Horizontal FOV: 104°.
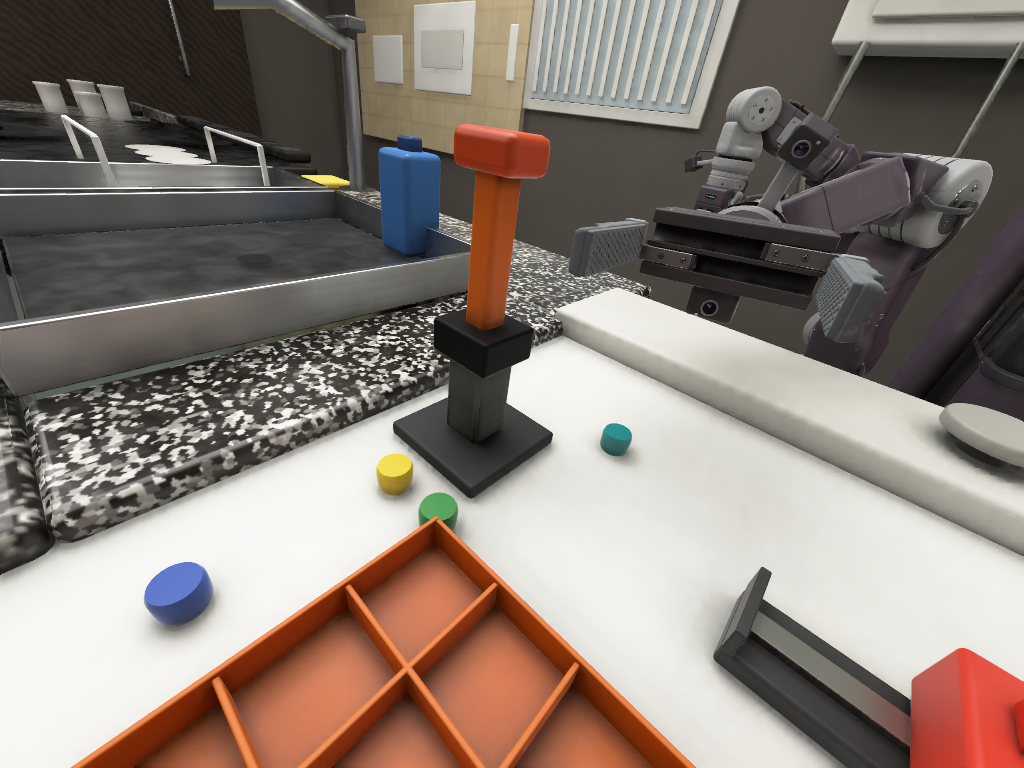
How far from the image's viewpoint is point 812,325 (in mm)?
898

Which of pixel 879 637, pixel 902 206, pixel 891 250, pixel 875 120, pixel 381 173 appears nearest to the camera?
pixel 879 637

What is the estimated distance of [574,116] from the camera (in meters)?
2.041

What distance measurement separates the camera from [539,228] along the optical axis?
7.903ft

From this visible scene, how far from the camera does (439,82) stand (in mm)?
2496

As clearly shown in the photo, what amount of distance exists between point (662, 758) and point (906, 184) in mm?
533

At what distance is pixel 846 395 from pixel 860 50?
1404mm

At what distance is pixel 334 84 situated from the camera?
3274mm

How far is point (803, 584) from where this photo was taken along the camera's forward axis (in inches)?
10.71

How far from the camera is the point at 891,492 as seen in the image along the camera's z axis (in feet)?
1.188

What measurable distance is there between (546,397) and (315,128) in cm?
395.0

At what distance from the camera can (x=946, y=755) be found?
0.162 m

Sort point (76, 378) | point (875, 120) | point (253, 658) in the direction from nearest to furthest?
point (253, 658), point (76, 378), point (875, 120)

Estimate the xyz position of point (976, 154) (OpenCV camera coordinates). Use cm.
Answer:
(143.2, -70.7, 123.9)

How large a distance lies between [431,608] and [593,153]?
227.6cm

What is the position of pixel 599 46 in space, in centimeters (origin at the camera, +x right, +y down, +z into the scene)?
(39.7, -153.0, 182.1)

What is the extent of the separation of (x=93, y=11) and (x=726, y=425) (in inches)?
148.67

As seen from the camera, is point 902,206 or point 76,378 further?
point 902,206

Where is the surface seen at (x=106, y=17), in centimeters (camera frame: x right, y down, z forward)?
(-229.5, -207.4, 227.4)

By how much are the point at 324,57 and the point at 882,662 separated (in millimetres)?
4323

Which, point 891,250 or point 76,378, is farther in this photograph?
point 891,250

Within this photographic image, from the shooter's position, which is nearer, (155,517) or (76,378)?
(155,517)

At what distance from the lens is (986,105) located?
1.066 m
